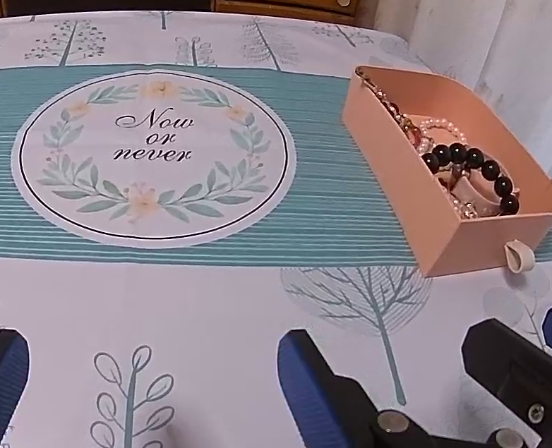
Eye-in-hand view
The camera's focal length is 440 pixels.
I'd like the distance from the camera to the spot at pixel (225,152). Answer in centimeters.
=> Approx. 30.3 centimeters.
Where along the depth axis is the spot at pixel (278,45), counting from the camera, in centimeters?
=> Approx. 45.1 centimeters.
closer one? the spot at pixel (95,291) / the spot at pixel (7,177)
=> The spot at pixel (95,291).
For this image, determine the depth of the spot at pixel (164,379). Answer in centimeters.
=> Approx. 18.3 centimeters.
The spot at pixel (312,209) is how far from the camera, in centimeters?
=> Approx. 28.1 centimeters.
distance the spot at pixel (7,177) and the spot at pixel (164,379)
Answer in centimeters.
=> Approx. 17.6 centimeters.
